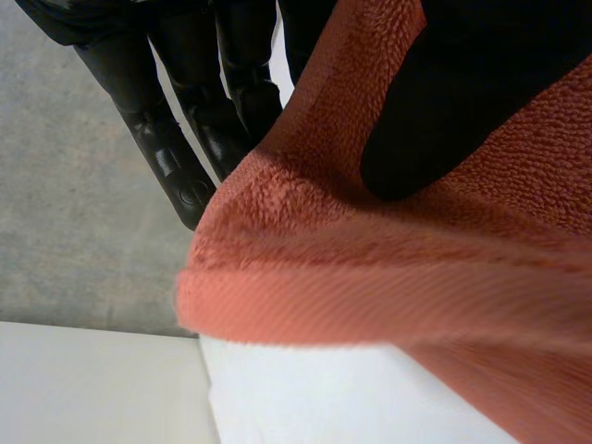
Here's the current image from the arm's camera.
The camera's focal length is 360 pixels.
camera range to point 78,336	51.0 centimetres
camera range to point 129,199	53.4 centimetres
camera range to point 29,117	46.7 centimetres
camera range to point 112,402	40.5 centimetres
camera range to point 14,73	45.2 centimetres
camera range to point 303,357	26.5 centimetres
measured depth of point 90,190	51.1 centimetres
